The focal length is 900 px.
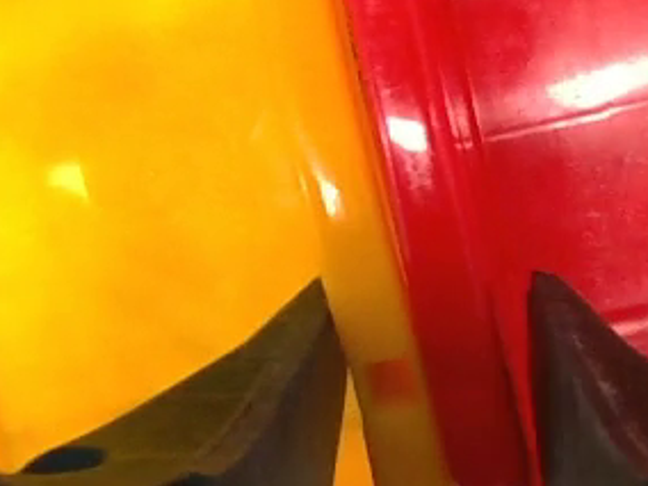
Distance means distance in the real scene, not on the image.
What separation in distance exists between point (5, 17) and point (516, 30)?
0.370ft

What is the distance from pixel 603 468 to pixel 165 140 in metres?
0.144

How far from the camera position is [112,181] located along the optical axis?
208 millimetres

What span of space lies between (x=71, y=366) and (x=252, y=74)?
0.079 meters

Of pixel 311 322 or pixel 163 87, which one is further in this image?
pixel 163 87

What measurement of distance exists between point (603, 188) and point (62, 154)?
120 mm

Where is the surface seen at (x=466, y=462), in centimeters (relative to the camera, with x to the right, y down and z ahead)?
(1.9, 2.9, 12.1)

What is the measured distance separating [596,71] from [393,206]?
0.290 ft

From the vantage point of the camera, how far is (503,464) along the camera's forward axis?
0.397 feet

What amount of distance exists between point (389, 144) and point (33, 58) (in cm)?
11.8

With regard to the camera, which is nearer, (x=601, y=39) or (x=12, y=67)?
(x=601, y=39)

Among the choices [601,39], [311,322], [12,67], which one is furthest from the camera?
[12,67]

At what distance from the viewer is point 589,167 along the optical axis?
0.188 meters

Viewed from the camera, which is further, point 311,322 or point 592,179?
point 592,179

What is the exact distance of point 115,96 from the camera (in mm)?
204

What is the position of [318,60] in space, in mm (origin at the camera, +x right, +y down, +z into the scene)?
(-1, -22, 107)

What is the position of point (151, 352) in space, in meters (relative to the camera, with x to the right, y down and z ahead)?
(-0.038, 0.025, 0.213)

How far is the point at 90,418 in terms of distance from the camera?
21.8cm

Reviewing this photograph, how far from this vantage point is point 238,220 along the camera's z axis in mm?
204

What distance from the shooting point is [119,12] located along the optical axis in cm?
20.0

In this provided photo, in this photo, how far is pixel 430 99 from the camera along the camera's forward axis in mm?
118

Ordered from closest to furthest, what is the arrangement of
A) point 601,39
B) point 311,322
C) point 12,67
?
point 311,322 < point 601,39 < point 12,67

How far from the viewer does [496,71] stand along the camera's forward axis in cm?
18.8
